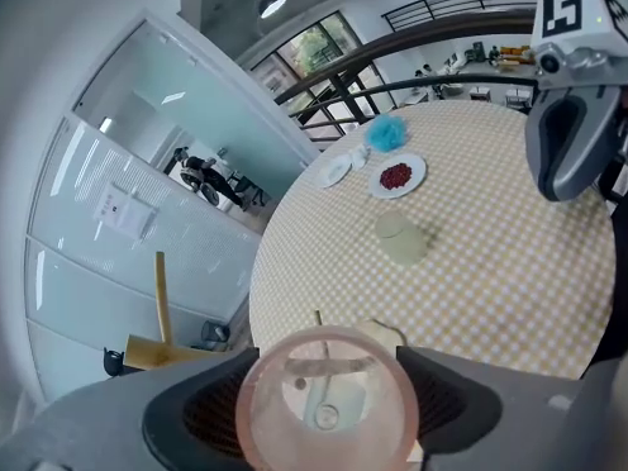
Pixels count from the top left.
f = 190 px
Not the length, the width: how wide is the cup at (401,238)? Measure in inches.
roughly 3 inches

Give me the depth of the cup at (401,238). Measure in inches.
roughly 12 inches

